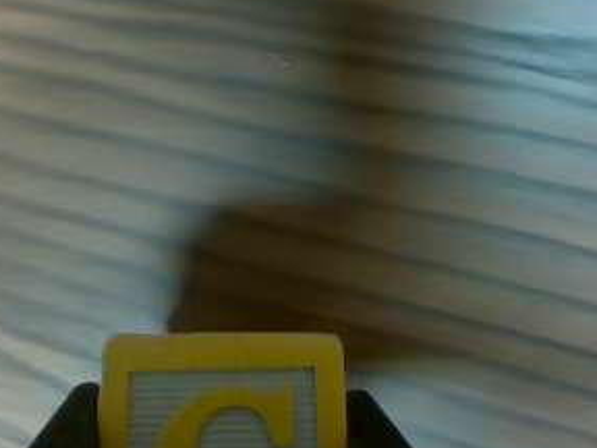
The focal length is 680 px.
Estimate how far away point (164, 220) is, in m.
0.111
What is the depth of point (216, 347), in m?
0.081
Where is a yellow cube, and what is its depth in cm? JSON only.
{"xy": [220, 401], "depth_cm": 7.8}
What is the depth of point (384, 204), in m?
0.103
